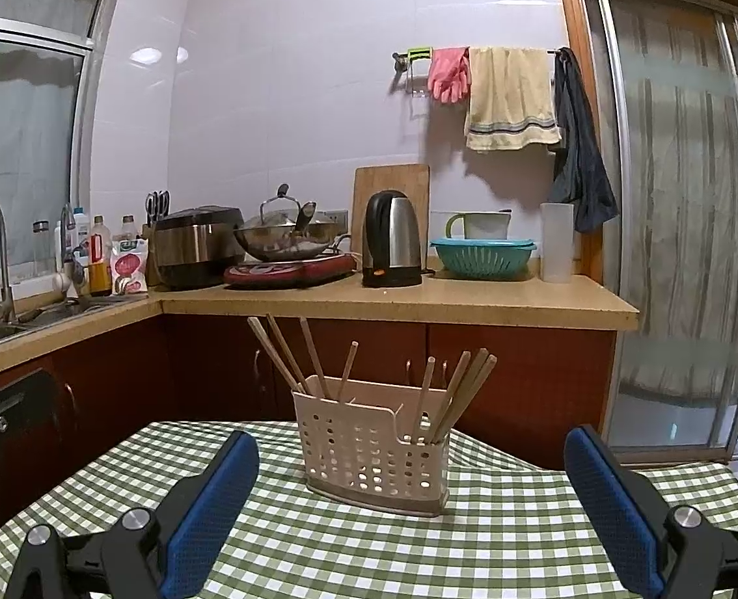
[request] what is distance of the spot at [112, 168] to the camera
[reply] 133.1 cm
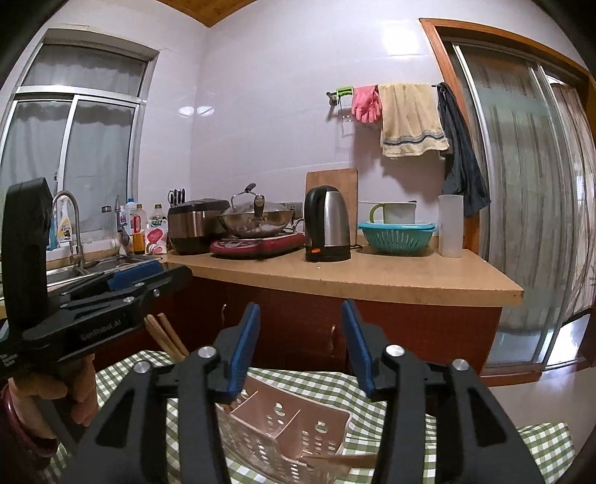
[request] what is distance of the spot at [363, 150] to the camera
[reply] 95.8 cm
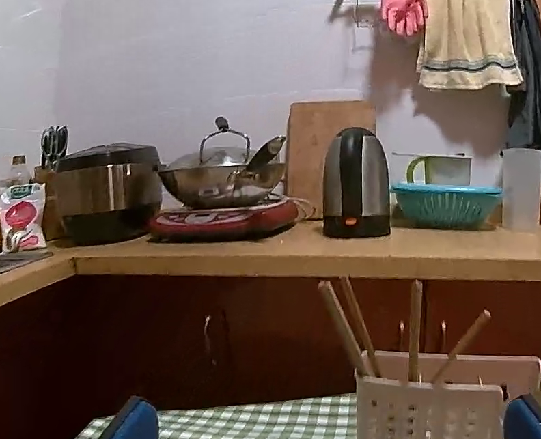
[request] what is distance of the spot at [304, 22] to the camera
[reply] 123.3 cm
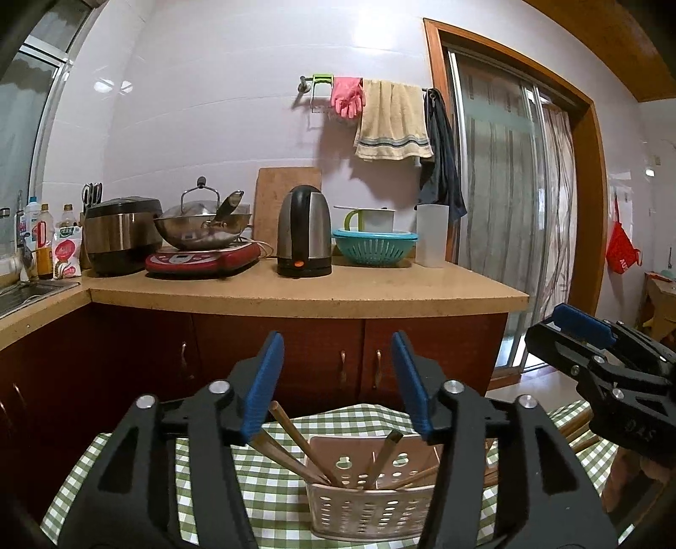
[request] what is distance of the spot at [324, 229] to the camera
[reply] 66.7 cm
